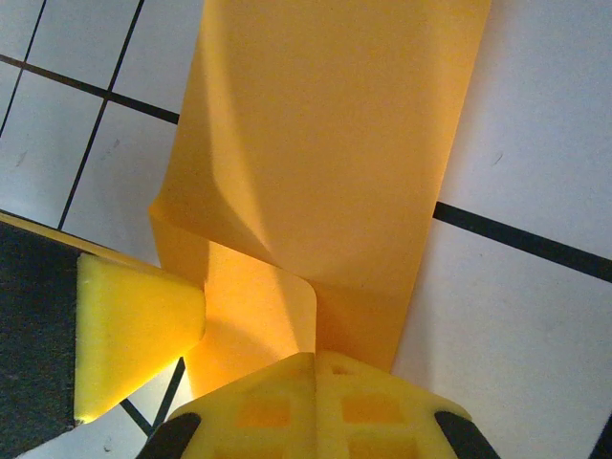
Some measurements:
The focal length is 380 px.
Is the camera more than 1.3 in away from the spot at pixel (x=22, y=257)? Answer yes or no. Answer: yes
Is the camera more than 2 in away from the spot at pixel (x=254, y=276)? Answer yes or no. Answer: yes
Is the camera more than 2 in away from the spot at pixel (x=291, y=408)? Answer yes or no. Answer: yes
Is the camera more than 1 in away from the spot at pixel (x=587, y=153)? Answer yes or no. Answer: yes
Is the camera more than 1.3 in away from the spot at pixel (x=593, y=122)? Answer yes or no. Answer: yes
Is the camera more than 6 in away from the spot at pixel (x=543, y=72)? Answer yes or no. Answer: no
